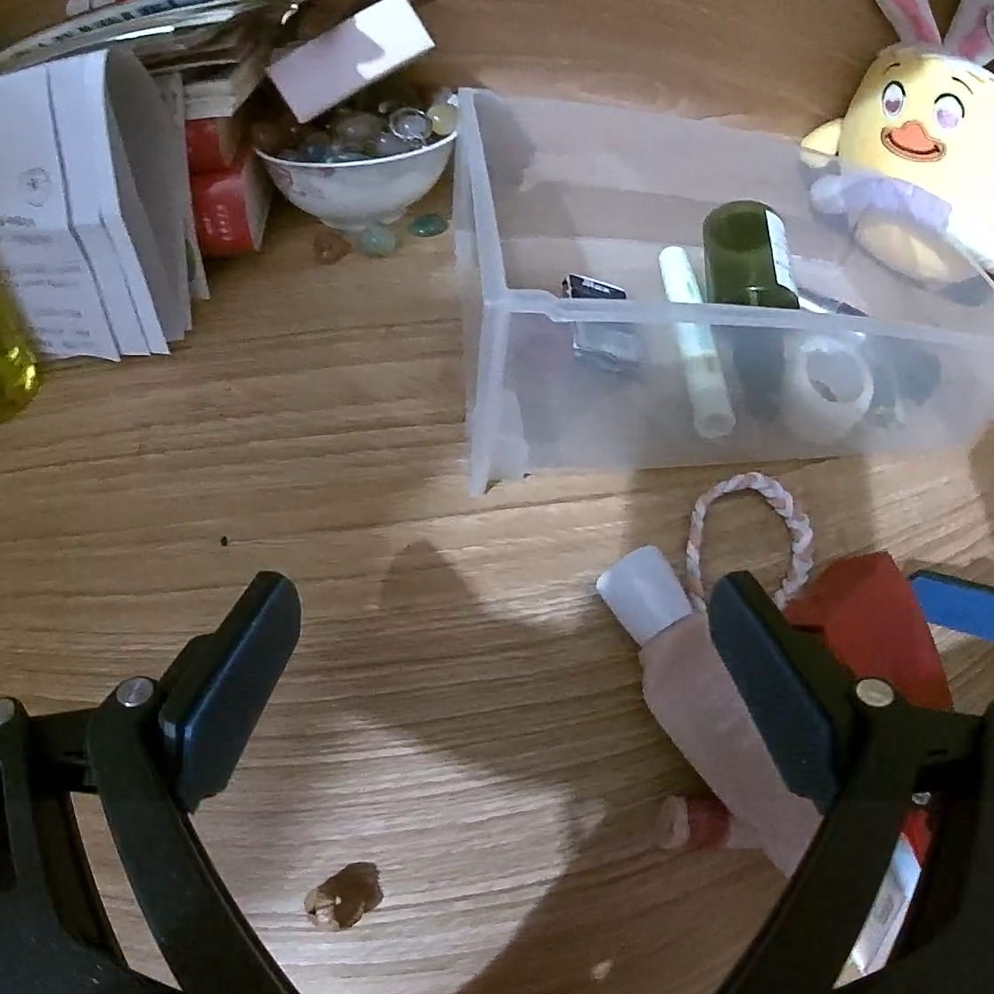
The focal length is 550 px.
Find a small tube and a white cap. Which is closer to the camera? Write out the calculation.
Small tube: pixel (716, 421), depth: about 16.7 cm
White cap: pixel (641, 590), depth: about 13.9 cm
Compare the depths: 13.9 < 16.7
Closer to the camera: white cap
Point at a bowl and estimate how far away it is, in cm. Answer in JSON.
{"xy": [354, 195], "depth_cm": 22.8}
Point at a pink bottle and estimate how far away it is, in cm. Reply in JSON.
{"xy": [691, 691], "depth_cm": 12.2}
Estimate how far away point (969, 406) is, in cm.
18.1
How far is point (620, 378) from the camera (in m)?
0.143
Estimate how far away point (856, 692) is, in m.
0.066
